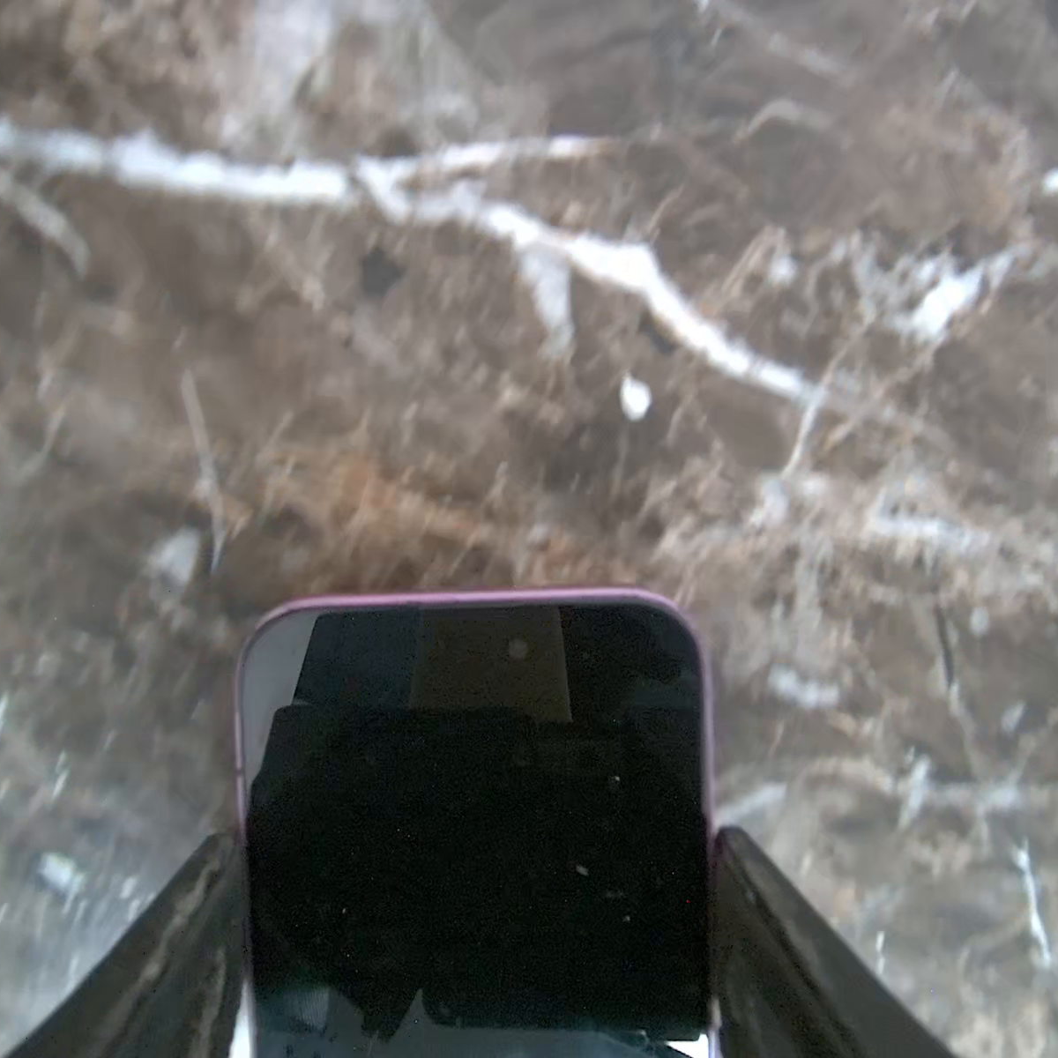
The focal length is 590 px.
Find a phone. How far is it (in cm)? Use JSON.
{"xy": [472, 743], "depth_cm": 9.3}
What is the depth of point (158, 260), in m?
0.096
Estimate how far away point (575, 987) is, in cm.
9.1
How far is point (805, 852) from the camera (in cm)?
11.4
